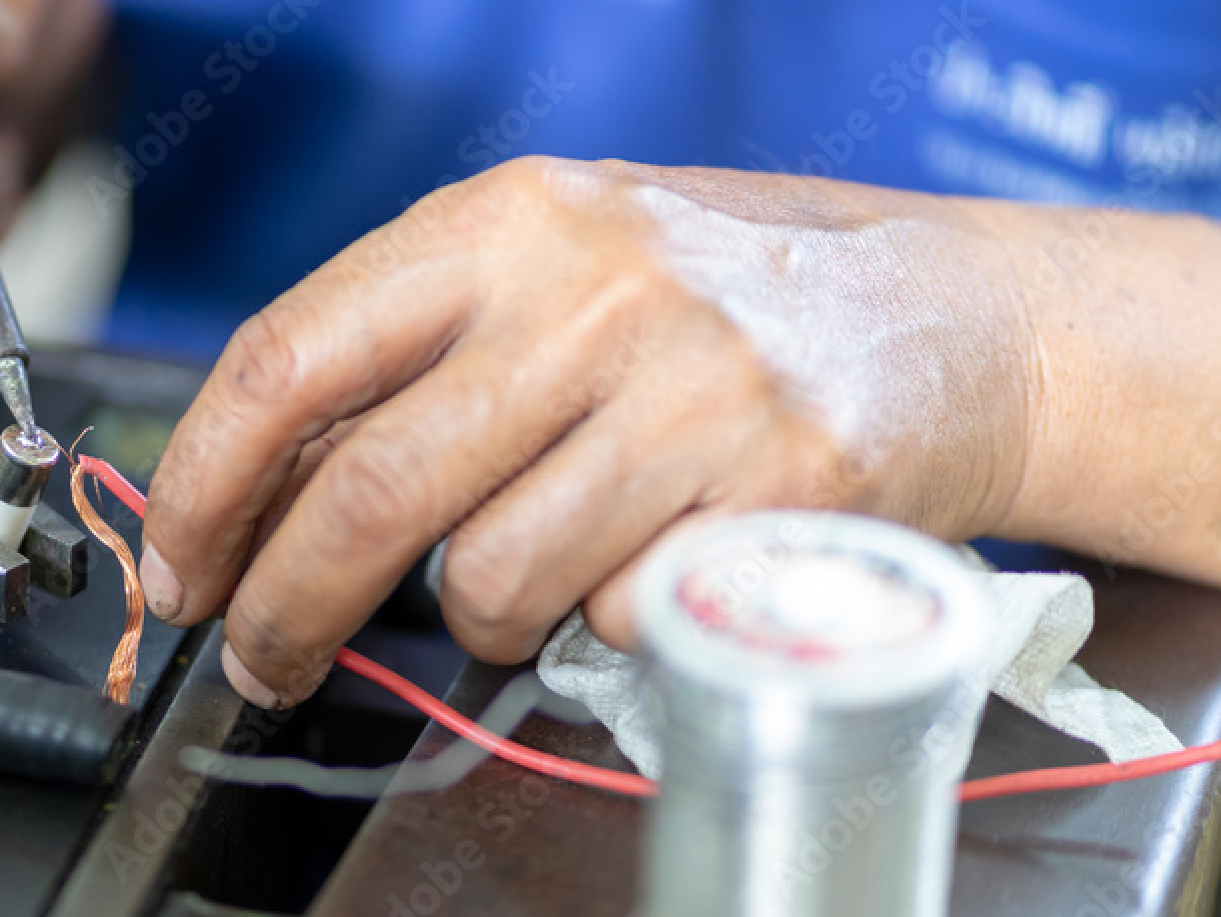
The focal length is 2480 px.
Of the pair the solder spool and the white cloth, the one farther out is the white cloth.
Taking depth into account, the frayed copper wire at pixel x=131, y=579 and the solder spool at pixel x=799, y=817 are 173 mm apart.
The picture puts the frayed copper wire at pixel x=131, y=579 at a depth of 472 mm.
